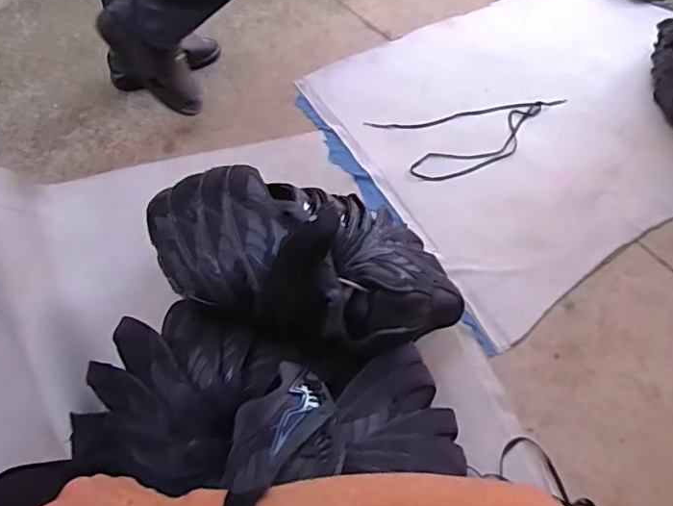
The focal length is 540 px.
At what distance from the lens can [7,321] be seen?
887mm

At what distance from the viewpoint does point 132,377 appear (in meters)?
0.75

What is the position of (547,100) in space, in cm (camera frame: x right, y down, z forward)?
(53.3, -38.7, 132.8)

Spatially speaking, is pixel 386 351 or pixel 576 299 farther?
pixel 576 299

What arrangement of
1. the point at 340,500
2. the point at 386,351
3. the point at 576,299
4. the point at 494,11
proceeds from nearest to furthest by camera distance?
the point at 340,500 → the point at 386,351 → the point at 576,299 → the point at 494,11

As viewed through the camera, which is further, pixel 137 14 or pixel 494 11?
pixel 494 11

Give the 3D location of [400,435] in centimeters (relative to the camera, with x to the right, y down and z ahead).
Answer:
(8.7, 24.5, 76.8)

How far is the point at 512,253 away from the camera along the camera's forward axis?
108.9 centimetres

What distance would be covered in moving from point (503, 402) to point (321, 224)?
1.559ft

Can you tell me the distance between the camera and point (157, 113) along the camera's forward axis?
1.20m

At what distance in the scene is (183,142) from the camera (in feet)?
3.79

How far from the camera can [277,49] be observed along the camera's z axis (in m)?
1.36

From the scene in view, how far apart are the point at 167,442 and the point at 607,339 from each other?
0.80m

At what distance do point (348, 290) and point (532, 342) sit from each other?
41.9 cm

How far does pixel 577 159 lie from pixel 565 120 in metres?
0.12

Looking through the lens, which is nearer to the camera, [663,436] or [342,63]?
[663,436]

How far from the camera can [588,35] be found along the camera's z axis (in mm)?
1524

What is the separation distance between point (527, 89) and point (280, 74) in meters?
0.64

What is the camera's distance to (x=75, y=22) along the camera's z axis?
1.33m

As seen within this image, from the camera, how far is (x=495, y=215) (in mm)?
1127

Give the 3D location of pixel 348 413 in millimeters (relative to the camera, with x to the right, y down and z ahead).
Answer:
(16, 220, 782)

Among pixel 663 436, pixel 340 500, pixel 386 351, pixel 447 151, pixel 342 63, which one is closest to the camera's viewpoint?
pixel 340 500

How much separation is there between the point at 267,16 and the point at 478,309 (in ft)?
3.17
